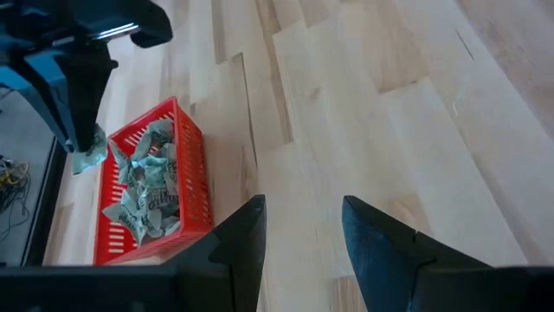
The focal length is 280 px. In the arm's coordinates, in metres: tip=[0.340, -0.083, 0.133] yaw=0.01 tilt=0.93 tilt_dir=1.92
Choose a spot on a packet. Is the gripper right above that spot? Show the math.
Packet: pixel (89, 158)
Spot straight below the gripper: (362, 258)
Error right in the image ~ -0.183 m
Error up in the image ~ 0.070 m
Image right, in the arm's axes = (cos(yaw), sin(yaw)) = (cos(0.01), sin(0.01)) = (1.000, 0.010)
Image up, in the arm's axes = (-sin(yaw), cos(yaw)) = (-0.010, 1.000)
Move = error right * image right + error up * image up = -0.183 * (1.000, 0.010) + 0.070 * (-0.010, 1.000) = (-0.184, 0.068) m
New position = tip + move = (0.340, -0.083) + (-0.184, 0.068) = (0.156, -0.015) m
Length of the move = sqrt((-0.184)**2 + 0.068**2) = 0.196 m
Lined up (within 0.02 m)? 0.196 >= 0.02, so no
